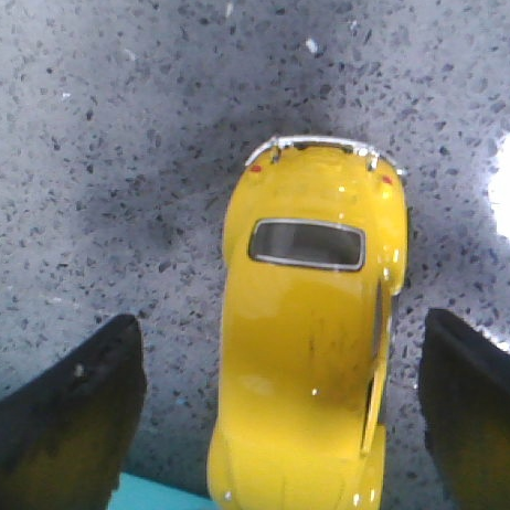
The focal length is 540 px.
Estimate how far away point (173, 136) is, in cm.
15.0
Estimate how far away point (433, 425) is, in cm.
10.5
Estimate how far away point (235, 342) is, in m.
0.114
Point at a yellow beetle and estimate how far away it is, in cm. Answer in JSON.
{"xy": [316, 223], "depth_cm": 11.1}
